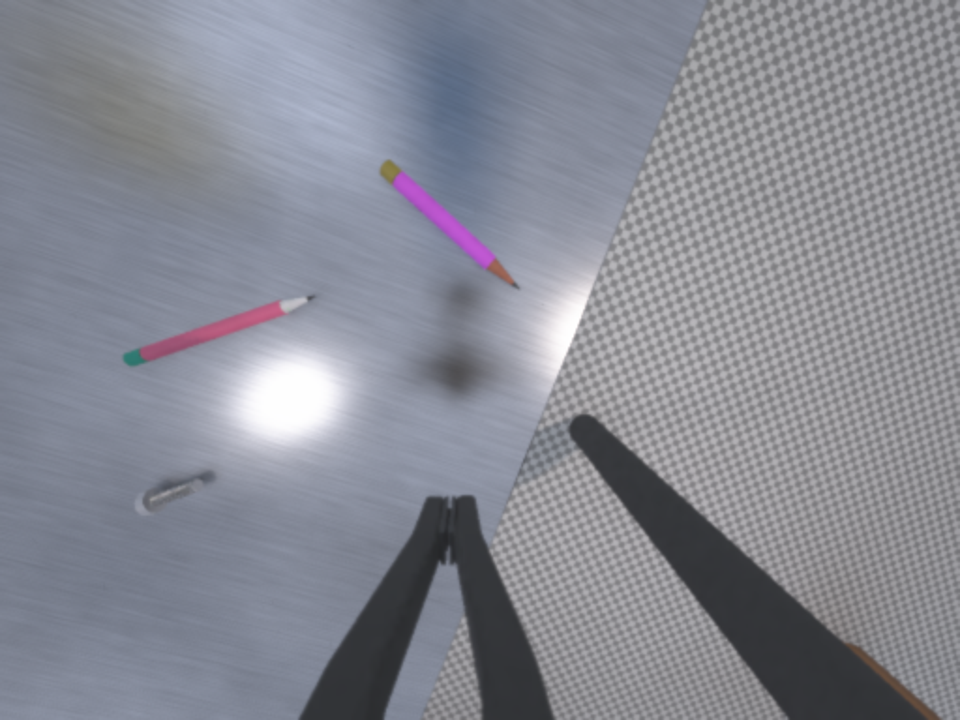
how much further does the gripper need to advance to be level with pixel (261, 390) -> 3.3 inches.
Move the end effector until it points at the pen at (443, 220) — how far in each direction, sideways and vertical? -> Left by 0.3 inches, then up by 4.9 inches.
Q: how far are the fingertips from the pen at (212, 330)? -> 6.6 inches.
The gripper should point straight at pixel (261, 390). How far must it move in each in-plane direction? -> Left by 4.7 inches, then up by 1.0 inches.
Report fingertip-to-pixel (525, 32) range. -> 9.5 inches.
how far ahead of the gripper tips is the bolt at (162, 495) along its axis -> 2.8 inches.
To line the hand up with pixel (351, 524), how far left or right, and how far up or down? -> Left by 2.8 inches, then down by 2.5 inches.
